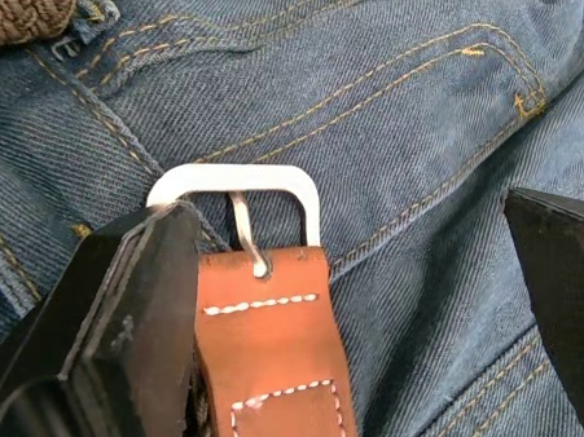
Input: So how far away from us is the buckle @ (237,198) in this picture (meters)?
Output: About 0.113 m.
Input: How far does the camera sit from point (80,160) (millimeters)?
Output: Close to 98 mm.
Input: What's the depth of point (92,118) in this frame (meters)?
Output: The camera is 0.101 m from point (92,118).
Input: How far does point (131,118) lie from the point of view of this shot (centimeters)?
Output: About 10.6 cm.
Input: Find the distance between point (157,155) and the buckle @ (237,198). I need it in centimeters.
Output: Straight line: 1.9 cm.
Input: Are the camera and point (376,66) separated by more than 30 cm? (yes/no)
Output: No.
